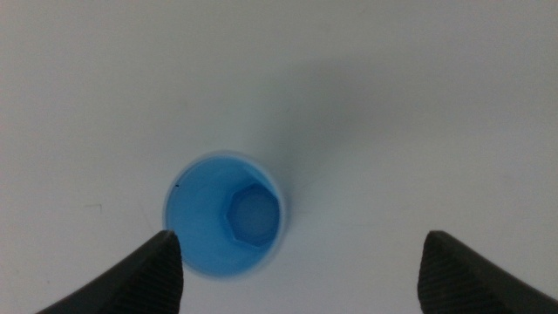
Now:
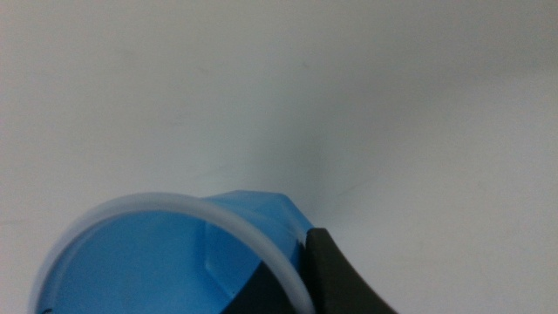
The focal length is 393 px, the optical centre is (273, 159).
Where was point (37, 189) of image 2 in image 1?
[111, 183]
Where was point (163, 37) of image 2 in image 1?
[198, 91]
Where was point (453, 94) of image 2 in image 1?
[368, 127]
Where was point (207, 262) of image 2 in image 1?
[220, 224]
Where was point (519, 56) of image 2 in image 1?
[405, 106]
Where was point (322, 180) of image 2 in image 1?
[291, 177]
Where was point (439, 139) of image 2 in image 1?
[360, 153]
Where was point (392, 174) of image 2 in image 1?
[333, 173]
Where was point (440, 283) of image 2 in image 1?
[361, 240]
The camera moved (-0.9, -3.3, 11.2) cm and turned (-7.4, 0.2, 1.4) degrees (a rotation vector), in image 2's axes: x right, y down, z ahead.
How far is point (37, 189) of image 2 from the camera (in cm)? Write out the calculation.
Same point in image 1: (111, 183)
Lens distortion: small
With the camera's turn undone = (111, 183) rotated by (7.4, -0.2, -1.4) degrees = (109, 136)
Disparity in x = 109 - 37 = 72 px
Pixels from centre = 109 - 273 = -164 px
Depth = (focal length * move right - pixels from centre * move ahead) / disparity = (393 * (-0.9) - (-164) * 11.2) / 72 = (-353.7 - (-1836.8)) / 72 = 1483.1 / 72 = 20.6 cm
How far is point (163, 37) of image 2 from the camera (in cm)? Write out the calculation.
Same point in image 1: (198, 91)
Lens distortion: small
With the camera's turn undone = (198, 91) rotated by (7.4, -0.2, -1.4) degrees = (192, 39)
Disparity in x = 192 - 163 = 29 px
Pixels from centre = 192 - 273 = -81 px
Depth = (focal length * move right - pixels from centre * move ahead) / disparity = (393 * (-0.9) - (-81) * 11.2) / 29 = (-353.7 - (-907.2)) / 29 = 553.5 / 29 = 19.1 cm
